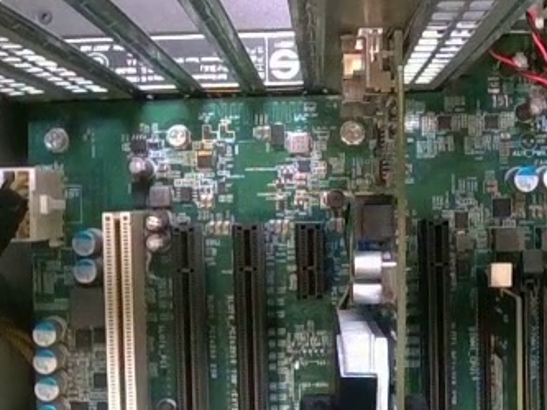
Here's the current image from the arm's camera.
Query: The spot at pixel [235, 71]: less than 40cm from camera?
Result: Yes
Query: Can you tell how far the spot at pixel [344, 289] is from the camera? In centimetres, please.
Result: Roughly 21.4cm from the viewpoint.
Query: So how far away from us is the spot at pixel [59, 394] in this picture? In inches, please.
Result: That's 8.6in.
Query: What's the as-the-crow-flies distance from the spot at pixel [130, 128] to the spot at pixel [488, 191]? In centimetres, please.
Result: Around 12.0cm.
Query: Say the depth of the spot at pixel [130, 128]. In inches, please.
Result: Maybe 8.6in.
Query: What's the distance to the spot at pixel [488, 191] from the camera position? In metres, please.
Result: The spot at pixel [488, 191] sits about 0.210m away.
